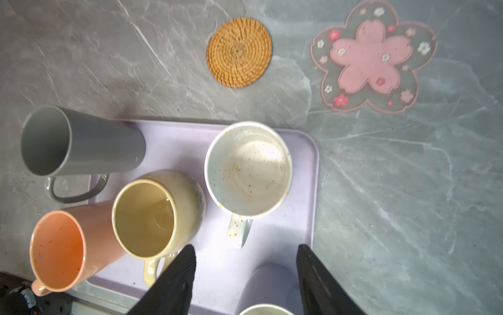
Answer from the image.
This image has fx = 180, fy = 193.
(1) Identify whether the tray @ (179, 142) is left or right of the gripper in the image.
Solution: Left
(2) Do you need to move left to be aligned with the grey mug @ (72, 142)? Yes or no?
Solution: Yes
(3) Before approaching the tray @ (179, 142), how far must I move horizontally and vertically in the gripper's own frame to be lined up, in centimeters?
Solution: 11.5 centimeters left, 2.9 centimeters down
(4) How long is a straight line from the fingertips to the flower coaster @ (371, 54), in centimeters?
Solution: 29.5 centimeters
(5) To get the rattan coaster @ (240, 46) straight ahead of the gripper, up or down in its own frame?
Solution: Up
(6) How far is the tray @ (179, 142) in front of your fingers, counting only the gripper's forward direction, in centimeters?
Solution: 20.9 centimeters
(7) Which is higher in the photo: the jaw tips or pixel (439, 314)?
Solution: The jaw tips
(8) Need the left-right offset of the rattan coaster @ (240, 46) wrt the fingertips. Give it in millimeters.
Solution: 13 millimeters left
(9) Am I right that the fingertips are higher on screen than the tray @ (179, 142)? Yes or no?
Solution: No
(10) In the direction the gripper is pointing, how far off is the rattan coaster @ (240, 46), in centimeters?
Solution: 26.3 centimeters
